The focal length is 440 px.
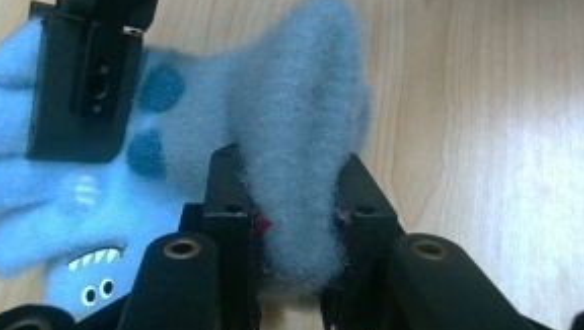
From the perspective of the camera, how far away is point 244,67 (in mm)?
99

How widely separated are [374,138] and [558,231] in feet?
0.28

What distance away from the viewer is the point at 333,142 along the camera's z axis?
90mm

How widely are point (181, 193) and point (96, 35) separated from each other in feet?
0.14

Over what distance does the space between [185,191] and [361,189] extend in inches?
1.52

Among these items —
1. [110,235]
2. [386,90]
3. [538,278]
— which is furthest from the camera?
[386,90]

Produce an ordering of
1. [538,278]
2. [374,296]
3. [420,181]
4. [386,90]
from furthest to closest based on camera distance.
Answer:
[386,90], [420,181], [538,278], [374,296]

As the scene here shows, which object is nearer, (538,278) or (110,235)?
(110,235)

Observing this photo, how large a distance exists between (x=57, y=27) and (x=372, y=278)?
0.290ft

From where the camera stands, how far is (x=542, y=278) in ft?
0.62

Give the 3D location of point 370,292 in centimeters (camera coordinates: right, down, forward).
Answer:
(1.3, 2.2, 7.9)

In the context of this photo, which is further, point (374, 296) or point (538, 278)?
point (538, 278)

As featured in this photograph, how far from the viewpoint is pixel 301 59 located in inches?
3.52

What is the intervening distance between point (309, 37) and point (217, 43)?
18.8 centimetres

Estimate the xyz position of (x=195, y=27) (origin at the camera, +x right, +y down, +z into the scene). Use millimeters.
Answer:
(-61, -88, 274)

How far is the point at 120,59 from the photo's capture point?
0.350ft

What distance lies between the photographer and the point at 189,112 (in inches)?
4.01

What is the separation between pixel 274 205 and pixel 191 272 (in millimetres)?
25

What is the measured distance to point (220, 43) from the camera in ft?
0.87

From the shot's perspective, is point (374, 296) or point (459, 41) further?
point (459, 41)

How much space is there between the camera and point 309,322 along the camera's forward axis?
0.644 feet

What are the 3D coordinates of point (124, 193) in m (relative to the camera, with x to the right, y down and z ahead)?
(-0.041, 0.007, 0.103)

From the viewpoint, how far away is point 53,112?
105 millimetres
